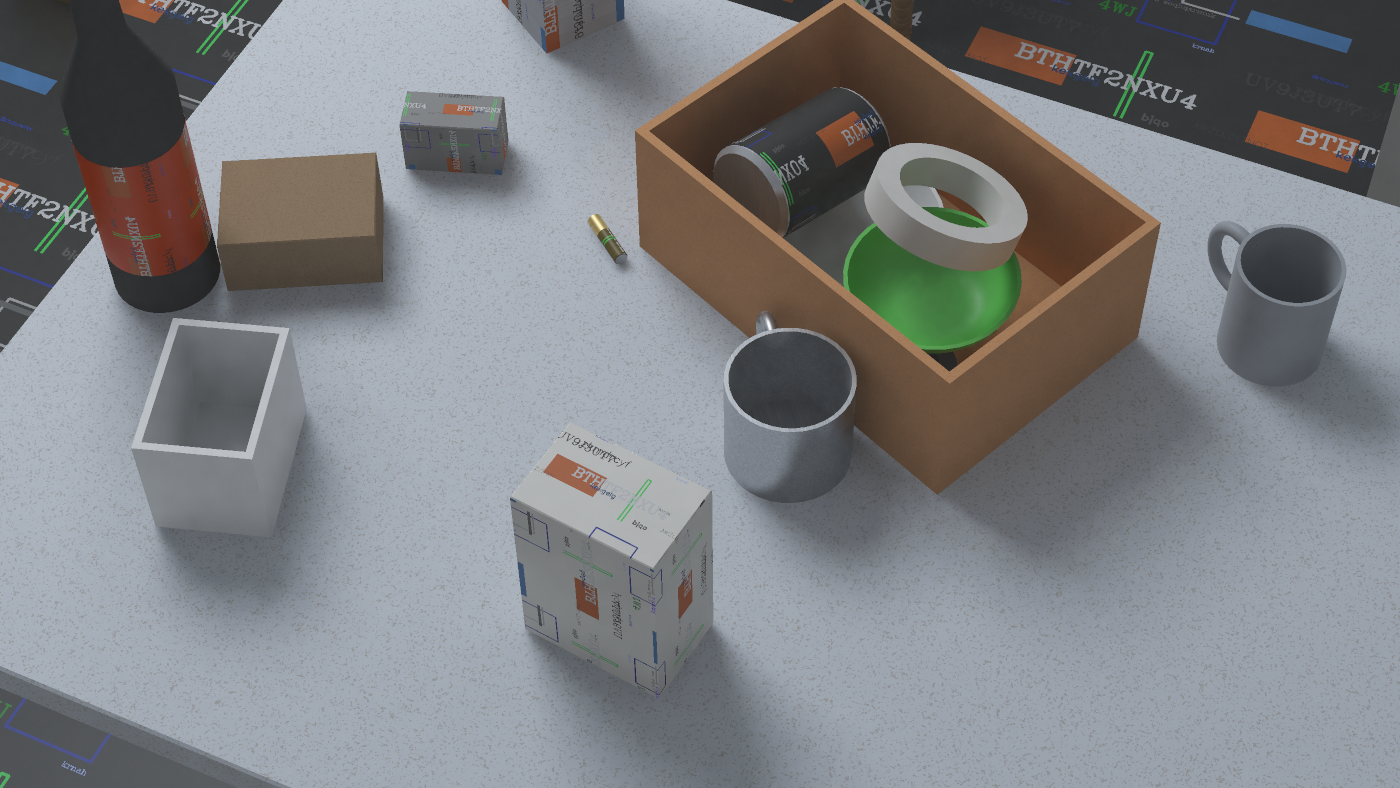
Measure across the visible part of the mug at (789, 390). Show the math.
Physical span: about 11.6 cm
Opposite edges: (782, 502), (793, 328)
Span in the image = sqrt((793 - 782)^2 + (502 - 328)^2) = 174 px
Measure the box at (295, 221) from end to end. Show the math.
Physical span: about 11.5 cm
Opposite edges: (218, 226), (382, 217)
Span in the image = sqrt((382 - 218)^2 + (226 - 217)^2) = 164 px
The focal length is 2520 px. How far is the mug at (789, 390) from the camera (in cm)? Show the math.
Depth = focal length * physical span / span in the image = 2520 * 11.6 / 174 = 168.0 cm
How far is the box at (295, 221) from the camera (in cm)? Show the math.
Depth = focal length * physical span / span in the image = 2520 * 11.5 / 164 = 176.7 cm
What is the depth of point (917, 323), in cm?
171.5
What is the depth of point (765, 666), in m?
1.598
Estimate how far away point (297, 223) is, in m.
1.766
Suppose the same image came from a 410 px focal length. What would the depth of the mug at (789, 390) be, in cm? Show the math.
Depth = focal length * physical span / span in the image = 410 * 11.6 / 174 = 27.3 cm
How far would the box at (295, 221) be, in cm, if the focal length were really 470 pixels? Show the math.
Depth = focal length * physical span / span in the image = 470 * 11.5 / 164 = 33.0 cm
